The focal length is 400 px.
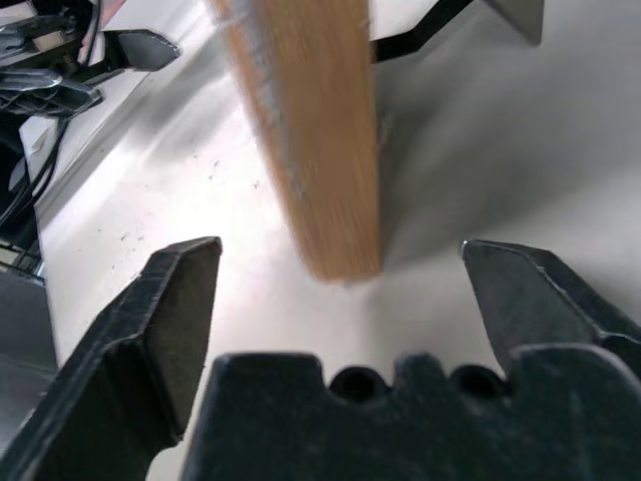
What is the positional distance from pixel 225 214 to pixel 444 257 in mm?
109

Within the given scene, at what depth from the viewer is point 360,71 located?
0.086 meters

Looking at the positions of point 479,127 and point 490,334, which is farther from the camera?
point 479,127

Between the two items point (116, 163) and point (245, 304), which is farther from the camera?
point (116, 163)

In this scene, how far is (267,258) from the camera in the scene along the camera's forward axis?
0.527 feet

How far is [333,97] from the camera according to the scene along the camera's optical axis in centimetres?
8.9

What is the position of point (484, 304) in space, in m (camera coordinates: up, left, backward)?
(-0.015, -0.041, -0.095)

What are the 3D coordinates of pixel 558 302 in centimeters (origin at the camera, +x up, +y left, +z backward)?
(-1.1, -4.3, -6.9)

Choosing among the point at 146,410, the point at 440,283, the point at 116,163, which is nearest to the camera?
the point at 146,410

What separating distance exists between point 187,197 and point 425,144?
0.436 ft

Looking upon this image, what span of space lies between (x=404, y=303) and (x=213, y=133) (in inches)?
6.52

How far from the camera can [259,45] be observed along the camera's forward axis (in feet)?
0.268

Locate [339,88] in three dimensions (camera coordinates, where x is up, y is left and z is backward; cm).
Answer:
(3.4, -0.5, -8.8)

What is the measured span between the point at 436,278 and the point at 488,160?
0.045m

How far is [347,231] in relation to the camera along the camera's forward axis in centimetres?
11.6

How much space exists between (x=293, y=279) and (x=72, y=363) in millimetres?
95

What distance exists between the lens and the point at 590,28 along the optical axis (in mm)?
135

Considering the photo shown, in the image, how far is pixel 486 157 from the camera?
0.132 meters

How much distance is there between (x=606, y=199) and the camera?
10.8cm

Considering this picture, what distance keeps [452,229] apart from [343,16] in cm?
7.3

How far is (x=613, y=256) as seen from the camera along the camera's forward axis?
10.1 cm

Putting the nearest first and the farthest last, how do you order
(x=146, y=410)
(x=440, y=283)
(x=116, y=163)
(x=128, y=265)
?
(x=146, y=410), (x=440, y=283), (x=128, y=265), (x=116, y=163)

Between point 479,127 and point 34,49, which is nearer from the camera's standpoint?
point 479,127
